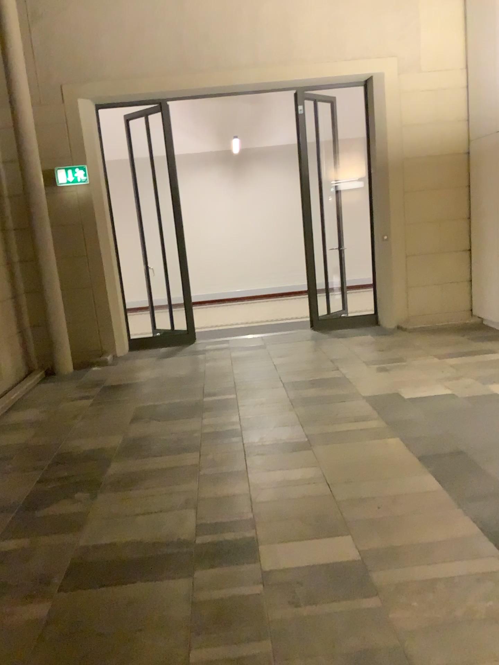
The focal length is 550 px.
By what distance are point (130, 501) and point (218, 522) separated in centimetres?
60

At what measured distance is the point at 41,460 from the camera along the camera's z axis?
12.8ft

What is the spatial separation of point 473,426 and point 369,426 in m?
0.70

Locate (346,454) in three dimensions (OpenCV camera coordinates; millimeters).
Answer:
(629, 837, 3568)

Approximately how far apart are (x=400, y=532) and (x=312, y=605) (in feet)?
2.17

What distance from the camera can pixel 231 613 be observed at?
7.19ft

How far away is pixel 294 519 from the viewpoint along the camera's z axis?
9.34 ft

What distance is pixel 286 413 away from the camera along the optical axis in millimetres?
4406

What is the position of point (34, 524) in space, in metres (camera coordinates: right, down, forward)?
(-1.17, 1.09, 3.02)

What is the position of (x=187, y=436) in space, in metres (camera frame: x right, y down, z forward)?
(-0.45, 0.82, 4.09)

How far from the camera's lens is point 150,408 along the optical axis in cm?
477

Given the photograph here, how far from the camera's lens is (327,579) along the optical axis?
92.3 inches

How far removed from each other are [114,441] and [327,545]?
2.04 metres

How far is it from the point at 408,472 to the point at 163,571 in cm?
153

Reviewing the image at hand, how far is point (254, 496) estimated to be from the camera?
313 centimetres

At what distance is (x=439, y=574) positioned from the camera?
7.58 feet

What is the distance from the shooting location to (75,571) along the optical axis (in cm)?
256
